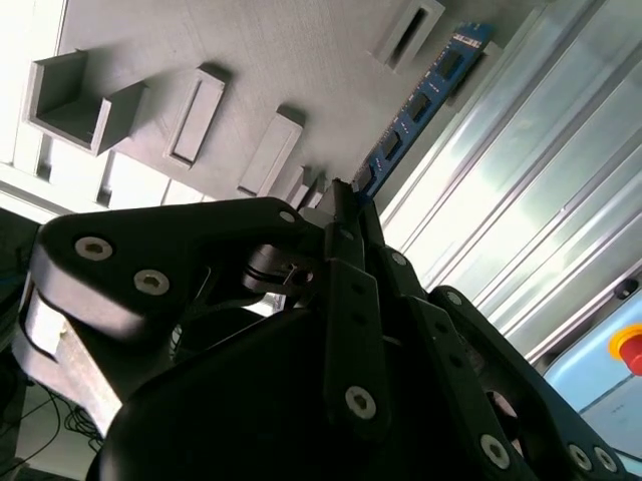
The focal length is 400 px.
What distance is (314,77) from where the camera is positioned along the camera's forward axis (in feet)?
0.718

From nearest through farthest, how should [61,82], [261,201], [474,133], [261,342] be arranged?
[261,342] < [261,201] < [61,82] < [474,133]

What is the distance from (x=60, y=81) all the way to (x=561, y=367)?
1.245 ft

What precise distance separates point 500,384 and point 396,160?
8.0cm

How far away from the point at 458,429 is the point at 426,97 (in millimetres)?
113

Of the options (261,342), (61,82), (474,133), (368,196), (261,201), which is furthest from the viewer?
(474,133)

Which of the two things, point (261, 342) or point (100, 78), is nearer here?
point (261, 342)

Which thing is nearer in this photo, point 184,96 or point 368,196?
point 368,196

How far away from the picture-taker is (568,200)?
0.852 ft

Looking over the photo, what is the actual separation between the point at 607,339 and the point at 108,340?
325 millimetres

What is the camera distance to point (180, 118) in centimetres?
22.1

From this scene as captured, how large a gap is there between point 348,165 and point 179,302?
186 mm

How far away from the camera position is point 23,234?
1234mm

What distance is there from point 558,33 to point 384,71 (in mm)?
93

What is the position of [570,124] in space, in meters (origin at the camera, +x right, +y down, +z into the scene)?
(0.149, -0.067, 0.234)

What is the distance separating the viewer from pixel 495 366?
0.105 meters

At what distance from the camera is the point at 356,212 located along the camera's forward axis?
5.48 inches

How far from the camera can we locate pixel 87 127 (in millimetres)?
214

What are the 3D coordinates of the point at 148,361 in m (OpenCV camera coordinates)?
(-0.031, 0.023, 0.072)

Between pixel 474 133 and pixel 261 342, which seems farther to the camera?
pixel 474 133

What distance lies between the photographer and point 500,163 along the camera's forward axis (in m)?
0.248

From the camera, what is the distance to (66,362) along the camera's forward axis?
0.241 feet

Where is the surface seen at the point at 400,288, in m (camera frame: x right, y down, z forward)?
(0.023, 0.015, 0.114)
